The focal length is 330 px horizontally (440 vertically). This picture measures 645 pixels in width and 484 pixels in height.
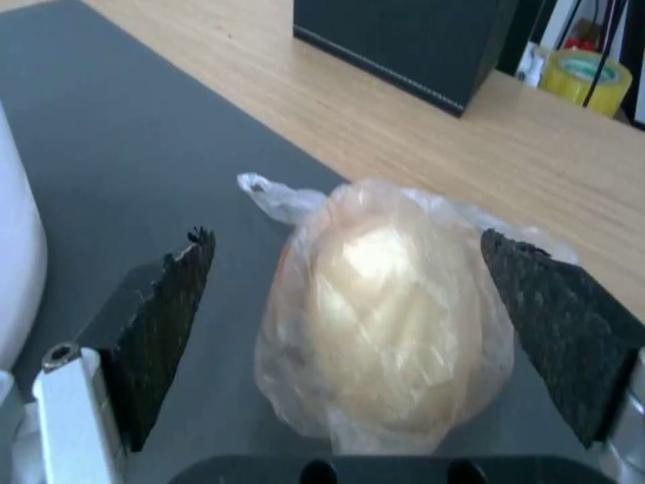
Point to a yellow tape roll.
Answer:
(584,71)

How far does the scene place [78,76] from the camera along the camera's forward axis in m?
0.29

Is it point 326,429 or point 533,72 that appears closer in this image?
point 326,429

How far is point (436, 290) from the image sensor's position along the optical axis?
4.67 inches

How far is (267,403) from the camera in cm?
14.9

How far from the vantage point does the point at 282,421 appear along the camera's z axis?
144 millimetres

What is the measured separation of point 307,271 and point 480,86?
0.944 ft

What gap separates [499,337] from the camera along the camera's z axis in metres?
0.13

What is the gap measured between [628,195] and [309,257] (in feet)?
0.91

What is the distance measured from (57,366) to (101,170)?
19.5cm

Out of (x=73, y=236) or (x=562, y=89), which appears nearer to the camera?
(x=73, y=236)

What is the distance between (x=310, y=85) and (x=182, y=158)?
137mm

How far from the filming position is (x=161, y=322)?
9.0 centimetres

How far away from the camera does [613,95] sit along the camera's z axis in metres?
0.54

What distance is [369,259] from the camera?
124 mm

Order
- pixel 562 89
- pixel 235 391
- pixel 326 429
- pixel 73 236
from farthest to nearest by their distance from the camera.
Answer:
pixel 562 89
pixel 73 236
pixel 235 391
pixel 326 429

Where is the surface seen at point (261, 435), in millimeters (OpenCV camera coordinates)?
(-27, 63, 142)

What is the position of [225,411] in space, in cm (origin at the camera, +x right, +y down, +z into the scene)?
(-4.4, 5.7, 14.6)
